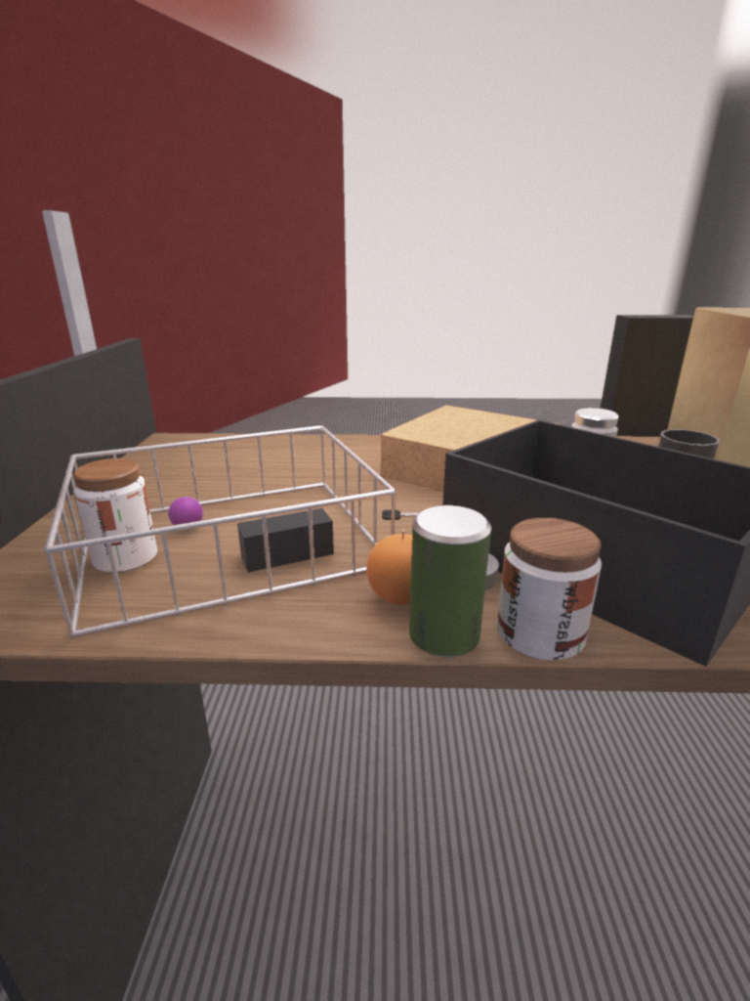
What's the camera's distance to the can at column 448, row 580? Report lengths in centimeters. Along the camera's viewing axis, the can at column 448, row 580 is 44.1 cm out.
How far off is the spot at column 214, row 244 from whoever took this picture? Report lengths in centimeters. The spot at column 214, row 244 has a depth from the camera of 379.3 cm.
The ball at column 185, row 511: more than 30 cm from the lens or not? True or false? true
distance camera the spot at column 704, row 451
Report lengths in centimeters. The image puts the spot at column 704, row 451 at a depth of 76.9 cm.
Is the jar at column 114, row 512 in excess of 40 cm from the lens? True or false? true
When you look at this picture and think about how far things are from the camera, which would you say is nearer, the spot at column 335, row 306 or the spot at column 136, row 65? Comparing how far the spot at column 335, row 306 and the spot at column 136, row 65 are from the camera, the nearer is the spot at column 136, row 65.
